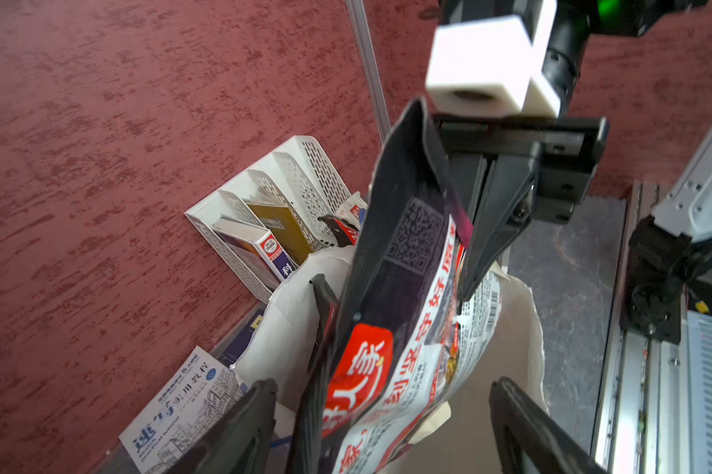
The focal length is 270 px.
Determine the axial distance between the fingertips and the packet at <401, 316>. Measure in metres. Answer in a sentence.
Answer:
The approach depth from the fingertips to the packet at <401, 316> is about 0.005 metres.
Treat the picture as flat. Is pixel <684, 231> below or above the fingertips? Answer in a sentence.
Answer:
In the picture, pixel <684, 231> is above the fingertips.
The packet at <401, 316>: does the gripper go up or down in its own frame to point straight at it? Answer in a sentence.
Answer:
In the gripper's own frame, pointing straight at the packet at <401, 316> requires the gripper to move up.
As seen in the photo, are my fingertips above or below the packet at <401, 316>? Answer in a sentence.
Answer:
In the photo, the fingertips are below the packet at <401, 316>.
